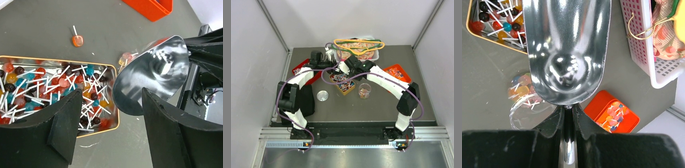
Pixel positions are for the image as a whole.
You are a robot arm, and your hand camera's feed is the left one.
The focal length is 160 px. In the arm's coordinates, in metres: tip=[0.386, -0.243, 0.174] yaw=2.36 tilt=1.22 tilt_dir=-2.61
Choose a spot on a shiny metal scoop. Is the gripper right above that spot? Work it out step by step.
Shiny metal scoop: pixel (152, 76)
Going straight down, the gripper lands at: (62, 102)
Offset right in the picture ≈ 0.045 m
Offset up in the picture ≈ 0.020 m
Picture right, in the arm's axes = (cos(yaw), sin(yaw)) = (cos(2.36), sin(2.36)) = (-0.710, 0.704)
Picture up, in the arm's axes = (-sin(yaw), cos(yaw)) = (-0.704, -0.710)
Move = offset right × picture right + offset up × picture up = 0.045 × (-0.710, 0.704) + 0.020 × (-0.704, -0.710) = (-0.046, 0.017) m
Goal = tip + move = (0.386, -0.243) + (-0.046, 0.017) = (0.340, -0.226) m
Distance to move = √((-0.046)² + 0.017²) = 0.049 m
Lined up (within 0.02 m)? 0.049 ≥ 0.02, so no
